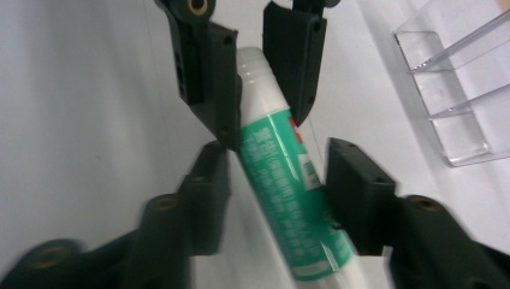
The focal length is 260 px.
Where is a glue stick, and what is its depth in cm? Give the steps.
Pixel: (314, 243)
Endpoints: (254, 190), (312, 163)
Size in the image = √((312 - 254)² + (190 - 163)²) = 64 px
True size ≈ 2.3 cm
Distance from the camera = focal length × true size / size in the image = 260 × 2.3 / 64 = 9.3 cm
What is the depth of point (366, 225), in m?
0.068
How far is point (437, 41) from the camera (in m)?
0.245
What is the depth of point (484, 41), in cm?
17.1
